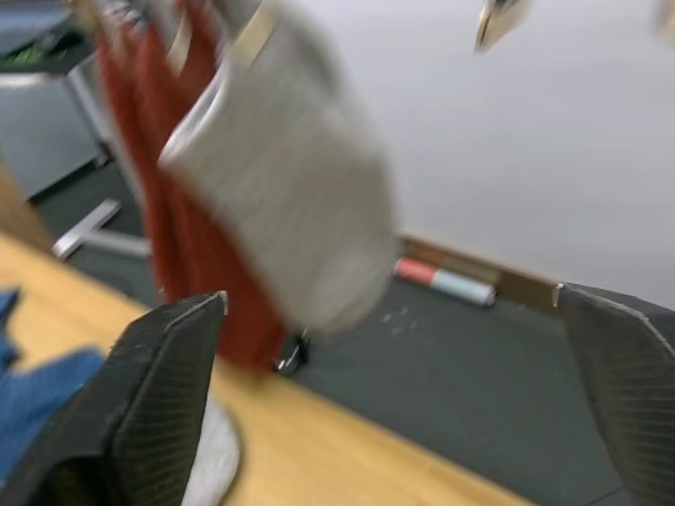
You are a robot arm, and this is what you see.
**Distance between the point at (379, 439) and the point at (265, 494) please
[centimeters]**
6.8 cm

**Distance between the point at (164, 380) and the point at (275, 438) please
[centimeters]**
22.6 cm

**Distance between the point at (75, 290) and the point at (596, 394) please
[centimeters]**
39.3 cm

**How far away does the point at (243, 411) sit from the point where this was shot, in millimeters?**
295 mm

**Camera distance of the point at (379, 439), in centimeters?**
27.4 cm

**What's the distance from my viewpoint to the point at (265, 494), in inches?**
10.2 in

